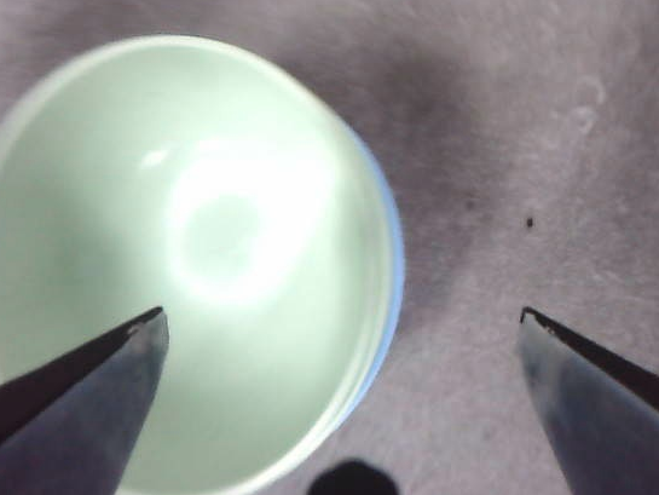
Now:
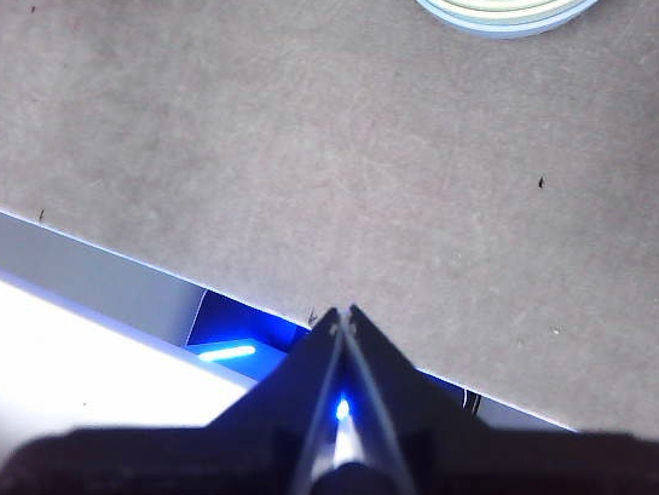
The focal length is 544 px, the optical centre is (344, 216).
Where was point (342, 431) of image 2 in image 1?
moved
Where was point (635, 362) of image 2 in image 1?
out of view
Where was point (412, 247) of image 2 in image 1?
out of view
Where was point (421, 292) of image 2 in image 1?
out of view
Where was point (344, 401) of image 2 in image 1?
moved
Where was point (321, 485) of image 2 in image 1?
on the gripper
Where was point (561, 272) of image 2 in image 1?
out of view
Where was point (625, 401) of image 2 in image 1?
out of view
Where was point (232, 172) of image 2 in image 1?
out of view
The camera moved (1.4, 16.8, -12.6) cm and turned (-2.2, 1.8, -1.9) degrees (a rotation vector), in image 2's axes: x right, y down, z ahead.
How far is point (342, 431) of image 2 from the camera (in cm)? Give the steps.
Same point in image 1: it moved, so can't triangulate
Depth by eye ≈ 12.1 cm
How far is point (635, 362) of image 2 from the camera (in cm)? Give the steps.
Same point in image 1: out of view, so can't triangulate
Depth by eye ≈ 30.4 cm
